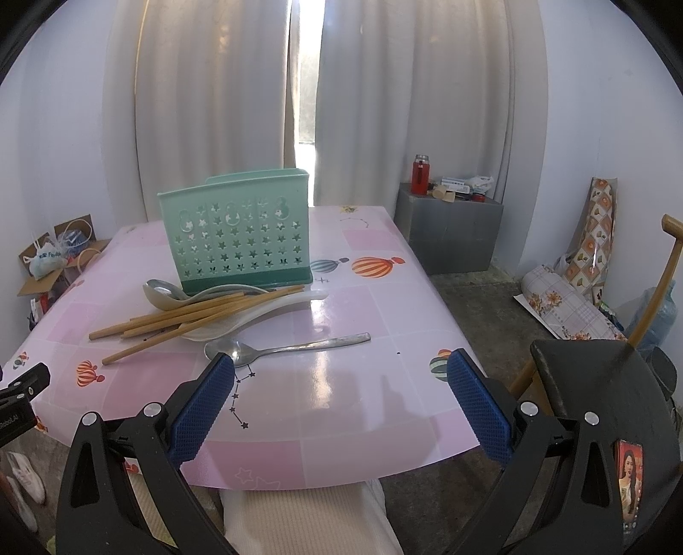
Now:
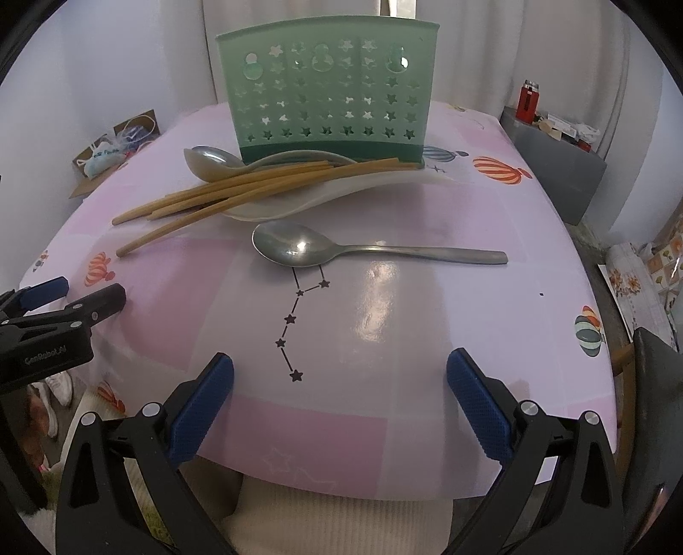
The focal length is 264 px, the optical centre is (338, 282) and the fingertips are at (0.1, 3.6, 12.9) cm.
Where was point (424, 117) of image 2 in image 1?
[307, 246]
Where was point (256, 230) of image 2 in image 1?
[206, 347]
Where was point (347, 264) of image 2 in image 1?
[264, 361]
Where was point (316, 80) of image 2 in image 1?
[230, 231]
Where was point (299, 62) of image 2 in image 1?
[217, 219]
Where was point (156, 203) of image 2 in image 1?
[125, 325]
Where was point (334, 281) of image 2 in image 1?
[257, 372]
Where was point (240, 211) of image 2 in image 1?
[193, 334]
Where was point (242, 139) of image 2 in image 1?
[182, 275]
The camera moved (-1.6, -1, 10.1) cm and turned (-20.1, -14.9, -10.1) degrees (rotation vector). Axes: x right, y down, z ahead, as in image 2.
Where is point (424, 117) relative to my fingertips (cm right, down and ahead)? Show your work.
Match in image 1: (307, 246)
Lens distortion: too large to triangulate
Depth ≈ 18.6 cm
Right of the camera ≈ 7.4 cm
Down from the camera ≈ -14.2 cm
From the fingertips = (right, down, depth) - fingertips = (7.4, -14.2, 18.6) - (0.1, 3.6, 12.9) = (7.3, -17.8, 5.7) cm
If I closed now, would that point be between the fingertips? no
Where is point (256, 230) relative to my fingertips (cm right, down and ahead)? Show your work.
Match in image 1: (206, 347)
Lens distortion: too large to triangulate
Depth ≈ 14.8 cm
Right of the camera ≈ -4.8 cm
Down from the camera ≈ -3.0 cm
From the fingertips = (right, down, depth) - fingertips = (-4.8, -3.0, 14.8) - (0.1, 3.6, 12.9) = (-4.9, -6.6, 1.9) cm
If I closed now, would that point be between the fingertips? no
